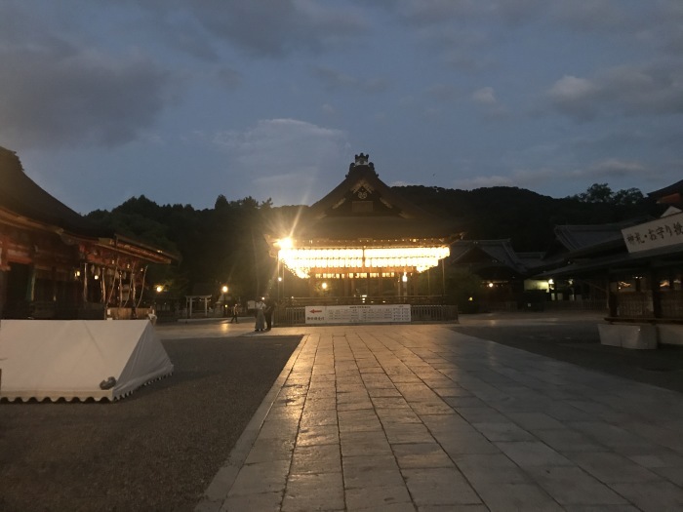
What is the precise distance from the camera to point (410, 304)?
24.0 metres

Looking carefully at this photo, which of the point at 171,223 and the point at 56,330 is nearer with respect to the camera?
the point at 56,330

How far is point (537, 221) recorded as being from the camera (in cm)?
6072

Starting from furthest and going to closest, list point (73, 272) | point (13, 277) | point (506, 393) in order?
point (73, 272) > point (13, 277) > point (506, 393)

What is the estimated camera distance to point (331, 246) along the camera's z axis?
80.5 feet

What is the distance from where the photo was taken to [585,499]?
318 centimetres

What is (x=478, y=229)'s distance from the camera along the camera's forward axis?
198 feet

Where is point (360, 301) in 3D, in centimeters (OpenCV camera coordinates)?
(97, 233, 2416)

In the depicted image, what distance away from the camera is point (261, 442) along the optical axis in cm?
468

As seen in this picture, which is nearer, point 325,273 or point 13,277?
point 13,277

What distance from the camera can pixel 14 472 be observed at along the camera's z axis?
390 centimetres

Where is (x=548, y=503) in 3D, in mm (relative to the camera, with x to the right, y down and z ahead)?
(1365, 1631, 3123)

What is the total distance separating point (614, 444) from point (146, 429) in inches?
186

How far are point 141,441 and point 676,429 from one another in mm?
5431

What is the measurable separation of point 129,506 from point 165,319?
31661 mm

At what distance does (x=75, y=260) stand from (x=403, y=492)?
56.8 feet

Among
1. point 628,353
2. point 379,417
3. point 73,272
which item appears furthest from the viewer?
point 73,272

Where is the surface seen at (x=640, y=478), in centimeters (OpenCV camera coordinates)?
(224, 166, 355)

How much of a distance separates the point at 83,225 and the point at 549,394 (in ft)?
51.3

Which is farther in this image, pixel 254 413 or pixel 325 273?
pixel 325 273

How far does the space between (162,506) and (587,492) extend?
2938mm

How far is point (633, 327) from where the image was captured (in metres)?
12.3

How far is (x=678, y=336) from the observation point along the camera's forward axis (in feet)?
39.2
